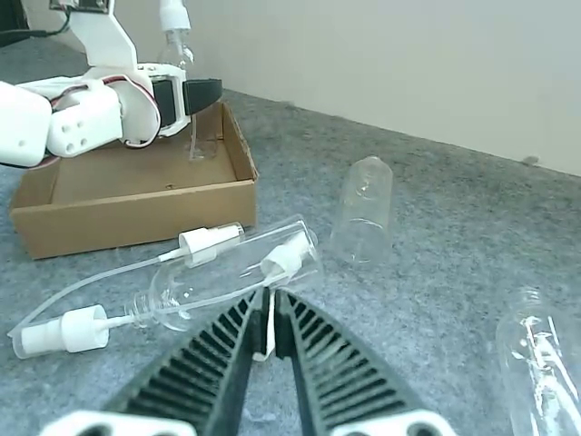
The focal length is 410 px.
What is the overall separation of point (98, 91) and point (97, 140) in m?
0.030

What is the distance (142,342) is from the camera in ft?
0.746

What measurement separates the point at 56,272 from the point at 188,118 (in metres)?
0.139

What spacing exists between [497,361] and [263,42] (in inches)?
15.33

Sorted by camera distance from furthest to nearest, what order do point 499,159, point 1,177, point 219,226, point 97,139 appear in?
1. point 499,159
2. point 1,177
3. point 219,226
4. point 97,139

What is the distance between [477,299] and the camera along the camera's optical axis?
0.265 meters

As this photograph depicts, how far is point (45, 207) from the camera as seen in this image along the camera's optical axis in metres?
0.249

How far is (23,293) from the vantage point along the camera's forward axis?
9.79 inches

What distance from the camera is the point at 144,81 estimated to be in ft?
0.849

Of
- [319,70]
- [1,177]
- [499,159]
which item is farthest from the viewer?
[319,70]

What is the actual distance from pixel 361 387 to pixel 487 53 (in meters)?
0.371

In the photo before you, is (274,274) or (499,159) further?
(499,159)

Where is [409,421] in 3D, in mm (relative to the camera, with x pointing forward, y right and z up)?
(73, 19, -36)

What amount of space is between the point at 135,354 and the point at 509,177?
0.344 meters

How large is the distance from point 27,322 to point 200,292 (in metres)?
0.096

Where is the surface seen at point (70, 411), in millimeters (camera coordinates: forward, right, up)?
(196, -111, -93)

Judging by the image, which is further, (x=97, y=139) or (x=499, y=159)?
(x=499, y=159)

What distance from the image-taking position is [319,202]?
1.111 feet

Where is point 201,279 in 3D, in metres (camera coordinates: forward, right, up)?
(0.266, -0.064, -0.040)

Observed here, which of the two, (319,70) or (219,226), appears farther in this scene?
(319,70)

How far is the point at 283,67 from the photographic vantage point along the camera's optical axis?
0.465 m

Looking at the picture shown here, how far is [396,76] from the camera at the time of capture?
16.36 inches

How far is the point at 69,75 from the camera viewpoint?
0.515 metres
